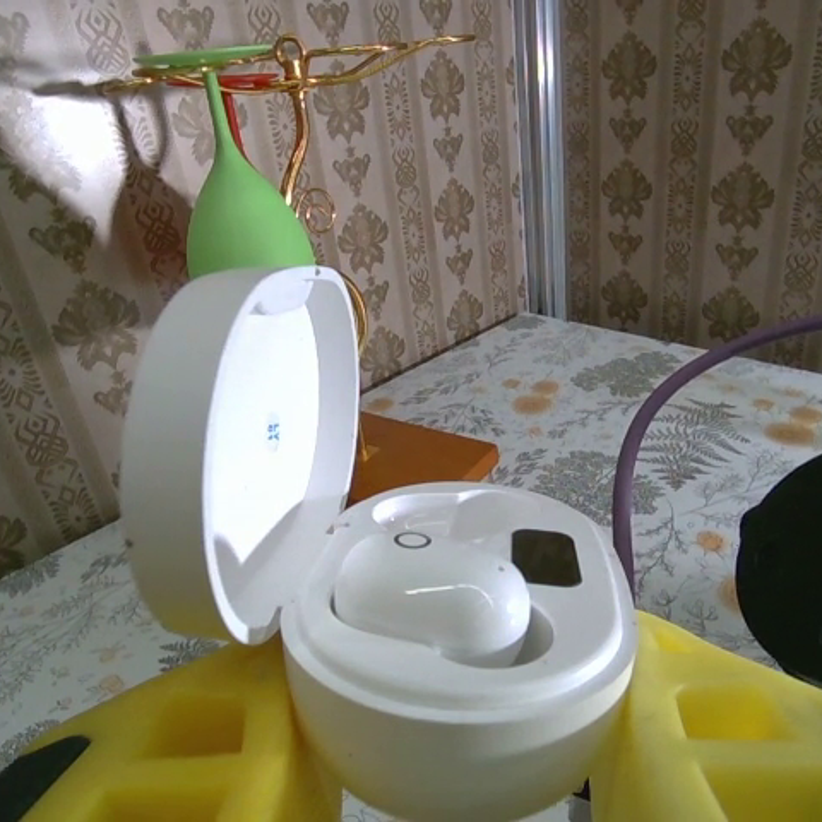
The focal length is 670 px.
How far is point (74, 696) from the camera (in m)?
0.405
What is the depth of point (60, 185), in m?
0.494
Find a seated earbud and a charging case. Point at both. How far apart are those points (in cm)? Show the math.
Seated earbud: at (437, 591), depth ≈ 6.6 cm
Charging case: at (244, 418), depth ≈ 8.3 cm
Offset across the image ≈ 3.0 cm
Depth offset = 8.3 - 6.6 = 1.7 cm
Straight-line distance = √(offset across the image² + depth offset²) = √(3.0² + 1.7²) = 3.4 cm
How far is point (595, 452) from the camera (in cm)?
59.0
